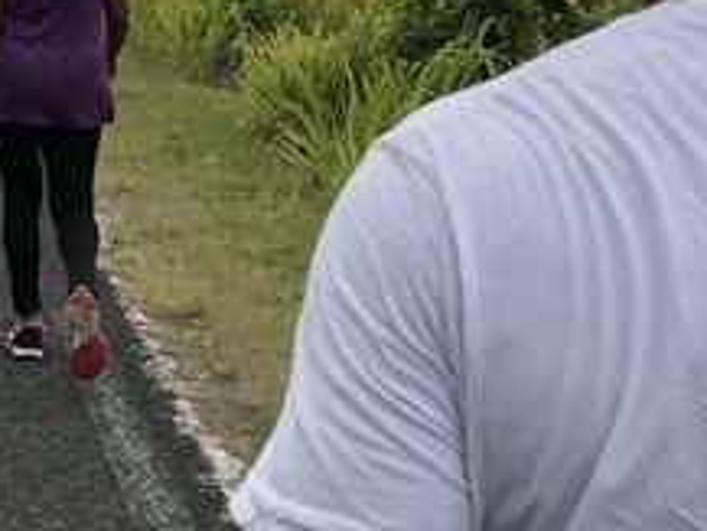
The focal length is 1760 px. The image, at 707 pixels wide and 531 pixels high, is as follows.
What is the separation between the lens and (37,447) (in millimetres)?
4900

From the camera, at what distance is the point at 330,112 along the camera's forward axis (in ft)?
28.8

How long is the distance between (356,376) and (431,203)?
0.12m

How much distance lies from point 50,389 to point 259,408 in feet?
2.21

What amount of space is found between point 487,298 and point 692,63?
218 mm

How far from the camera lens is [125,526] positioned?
14.3 feet

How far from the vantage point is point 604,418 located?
1.13 metres

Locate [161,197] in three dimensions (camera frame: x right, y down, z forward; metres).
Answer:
(-0.91, -0.32, 8.26)

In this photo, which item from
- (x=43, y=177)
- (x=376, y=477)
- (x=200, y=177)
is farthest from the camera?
(x=200, y=177)

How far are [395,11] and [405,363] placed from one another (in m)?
8.31

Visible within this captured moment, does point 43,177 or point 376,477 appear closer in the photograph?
point 376,477

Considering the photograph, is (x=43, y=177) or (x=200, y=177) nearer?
(x=43, y=177)

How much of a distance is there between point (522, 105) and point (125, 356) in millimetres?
4725

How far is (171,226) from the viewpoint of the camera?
300 inches

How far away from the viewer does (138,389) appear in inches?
215

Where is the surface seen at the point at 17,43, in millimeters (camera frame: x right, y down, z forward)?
(-1043, -687, 5392)

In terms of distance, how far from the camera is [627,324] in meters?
1.12

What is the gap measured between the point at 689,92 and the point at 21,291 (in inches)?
188

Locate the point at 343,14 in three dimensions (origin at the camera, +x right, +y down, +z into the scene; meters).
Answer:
(-0.07, -1.72, 12.00)

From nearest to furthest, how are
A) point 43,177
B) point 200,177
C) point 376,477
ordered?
point 376,477 → point 43,177 → point 200,177

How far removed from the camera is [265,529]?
1.15m

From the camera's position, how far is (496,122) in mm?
1159
